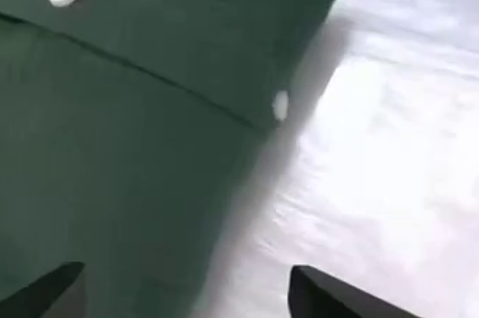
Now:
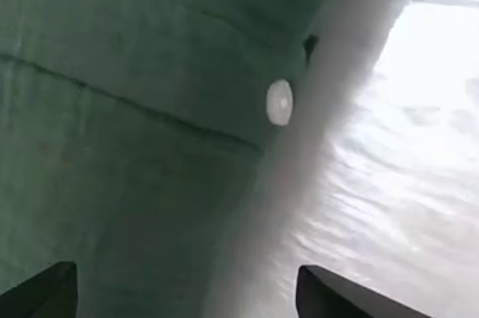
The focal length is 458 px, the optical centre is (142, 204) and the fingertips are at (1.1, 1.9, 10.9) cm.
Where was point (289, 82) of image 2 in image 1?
[288, 92]
